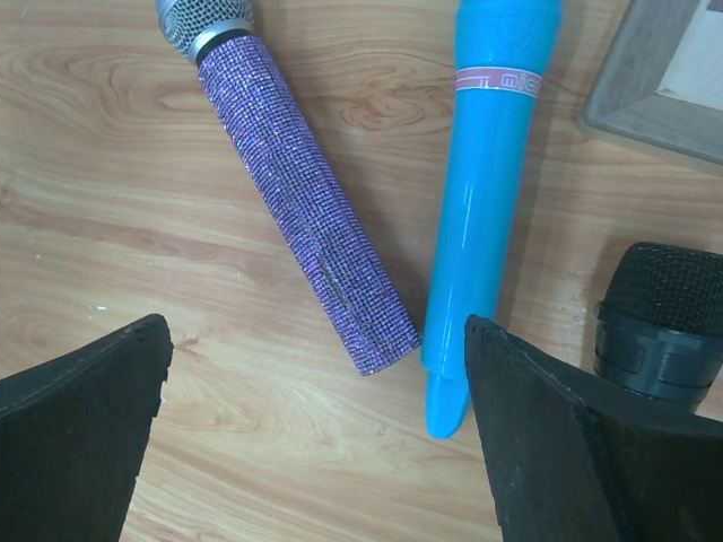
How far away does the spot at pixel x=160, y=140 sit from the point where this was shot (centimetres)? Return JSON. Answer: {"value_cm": 30.4}
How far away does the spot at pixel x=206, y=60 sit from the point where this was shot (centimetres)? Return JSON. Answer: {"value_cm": 24.1}
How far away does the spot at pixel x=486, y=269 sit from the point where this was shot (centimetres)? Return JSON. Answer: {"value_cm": 22.4}
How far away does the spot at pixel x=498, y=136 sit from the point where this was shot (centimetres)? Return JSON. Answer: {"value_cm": 21.2}
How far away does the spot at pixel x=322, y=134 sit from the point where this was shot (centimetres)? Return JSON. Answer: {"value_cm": 27.1}
